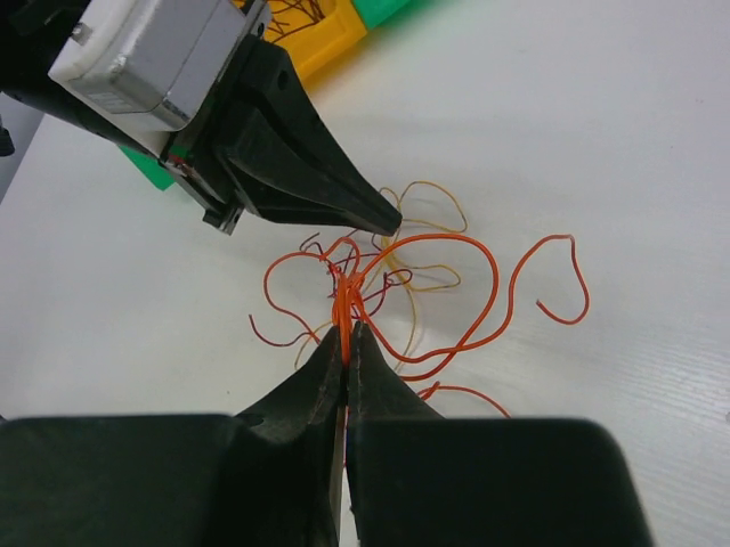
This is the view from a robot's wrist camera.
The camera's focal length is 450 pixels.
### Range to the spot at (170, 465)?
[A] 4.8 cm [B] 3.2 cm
[B] 3.2 cm

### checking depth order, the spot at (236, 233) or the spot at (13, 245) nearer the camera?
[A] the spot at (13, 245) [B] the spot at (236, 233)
[B] the spot at (236, 233)

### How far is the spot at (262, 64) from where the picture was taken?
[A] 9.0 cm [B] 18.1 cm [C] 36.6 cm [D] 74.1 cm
[B] 18.1 cm

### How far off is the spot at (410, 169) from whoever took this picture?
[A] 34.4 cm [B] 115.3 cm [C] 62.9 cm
[A] 34.4 cm

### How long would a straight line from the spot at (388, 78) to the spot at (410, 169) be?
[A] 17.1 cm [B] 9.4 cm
[B] 9.4 cm

